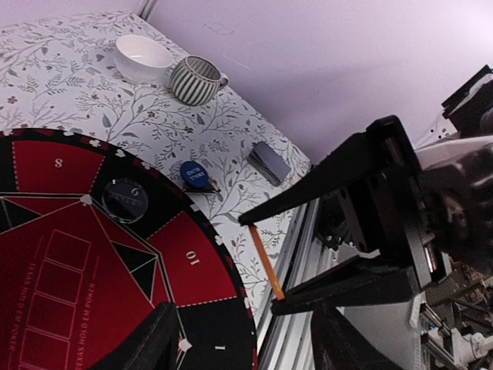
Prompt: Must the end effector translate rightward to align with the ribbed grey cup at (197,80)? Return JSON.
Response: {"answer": false}

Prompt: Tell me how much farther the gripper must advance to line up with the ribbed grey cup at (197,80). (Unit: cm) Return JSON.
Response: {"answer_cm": 43.3}

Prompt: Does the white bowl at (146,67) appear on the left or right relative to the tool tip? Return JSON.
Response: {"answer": "left"}

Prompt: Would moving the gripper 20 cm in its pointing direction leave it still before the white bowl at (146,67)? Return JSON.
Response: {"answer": true}

